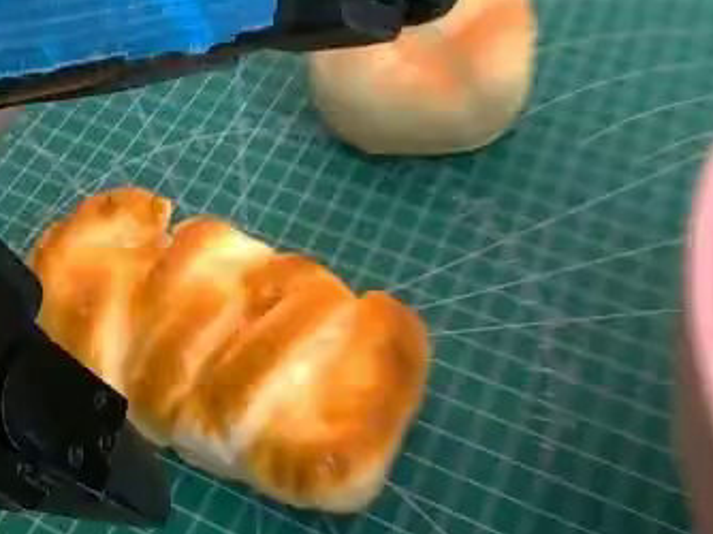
Is the bread seen at (246, 359) small enough across to fit a 26 mm opening? Return a boolean. Answer: false
How much does the bread seen at (246, 359) measure along its longest side, in mm? Answer: 105 mm
